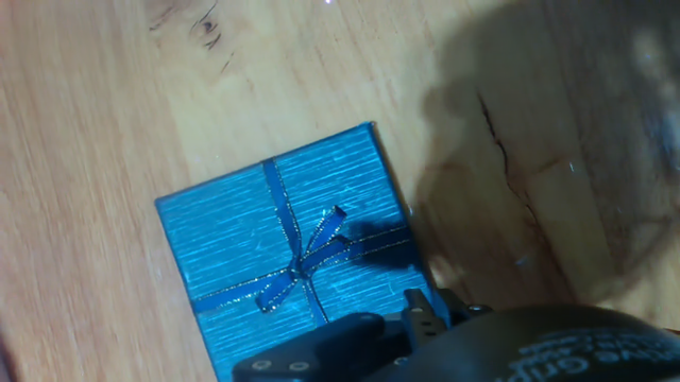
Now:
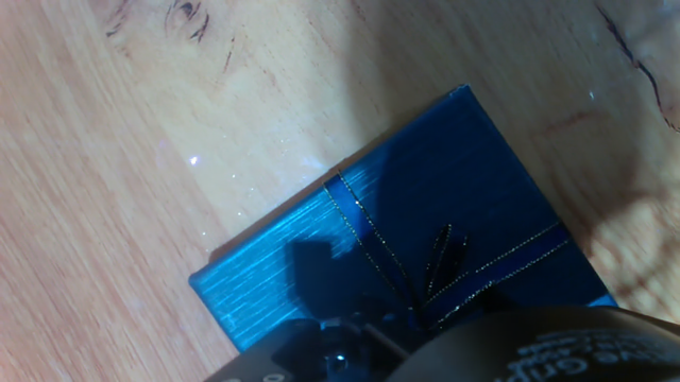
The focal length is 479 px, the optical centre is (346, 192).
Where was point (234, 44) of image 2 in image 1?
[232, 57]
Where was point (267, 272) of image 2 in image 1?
[208, 208]
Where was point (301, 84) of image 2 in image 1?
[269, 95]
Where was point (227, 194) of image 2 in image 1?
[199, 155]
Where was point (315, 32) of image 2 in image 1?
[288, 63]
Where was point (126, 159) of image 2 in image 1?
[138, 114]
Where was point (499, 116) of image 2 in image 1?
[396, 152]
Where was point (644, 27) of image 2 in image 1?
[507, 118]
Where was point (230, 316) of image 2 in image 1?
[174, 232]
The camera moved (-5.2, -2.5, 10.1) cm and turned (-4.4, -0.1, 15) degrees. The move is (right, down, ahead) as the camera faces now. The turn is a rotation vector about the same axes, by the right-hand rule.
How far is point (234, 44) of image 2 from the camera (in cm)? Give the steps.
Match in image 1: (232, 57)
Lens distortion: small
Corrected for the turn = (232, 57) rotated by (4.4, 0.1, -15) degrees = (194, 52)
Disparity in x = 194 - 234 = -40 px
Pixels from centre = 194 - 346 = -152 px
Depth = (focal length * move right - pixels from centre * move ahead) / disparity = (479 * (-5.2) - (-152) * 10.1) / (-40) = (-2490.8 - (-1535.2)) / (-40) = -955.6 / (-40) = 23.9 cm
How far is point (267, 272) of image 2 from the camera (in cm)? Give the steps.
Match in image 1: (208, 208)
Lens distortion: small
Corrected for the turn = (208, 208) rotated by (4.4, 0.1, -15) degrees = (213, 207)
Disparity in y = 207 - 272 = -65 px
Pixels from centre = 207 - 192 = 15 px
Depth = (focal length * move down - pixels from centre * move ahead) / disparity = (479 * (-2.5) - 15 * 10.1) / (-65) = (-1197.5 - 151.5) / (-65) = -1349 / (-65) = 20.8 cm
